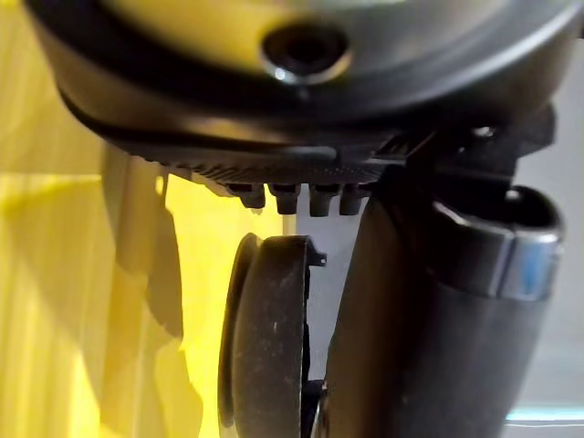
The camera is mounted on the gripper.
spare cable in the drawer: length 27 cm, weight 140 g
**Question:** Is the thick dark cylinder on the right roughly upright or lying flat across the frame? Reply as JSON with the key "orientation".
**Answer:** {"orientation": "upright"}

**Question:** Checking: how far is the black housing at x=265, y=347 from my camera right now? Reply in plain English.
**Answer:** 0.143m or so.

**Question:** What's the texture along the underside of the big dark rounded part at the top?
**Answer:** It's ridged, with a row of short blocky teeth sticking down.

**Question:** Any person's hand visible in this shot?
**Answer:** No, there's no hand visible in the shot.

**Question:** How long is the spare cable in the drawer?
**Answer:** The spare cable in the drawer is 27 cm long.

